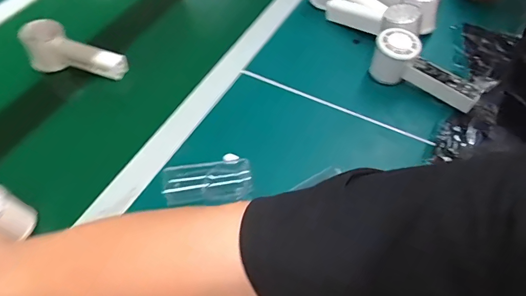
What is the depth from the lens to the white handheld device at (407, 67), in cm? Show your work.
Opposite edges: (372, 57), (478, 94)
True span across the view: about 15.6 cm
Apparent span = sqrt((478 - 372)^2 + (94 - 57)^2) = 112 px
Focal length: about 390 px
Depth = focal length * true span / apparent span = 390 * 15.6 / 112 = 54.3 cm
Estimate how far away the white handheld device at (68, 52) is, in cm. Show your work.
Opposite edges: (18, 30), (119, 80)
True span across the view: about 16.8 cm
Apparent span = sqrt((119 - 18)^2 + (80 - 30)^2) = 113 px
Depth = focal length * true span / apparent span = 390 * 16.8 / 113 = 58.0 cm
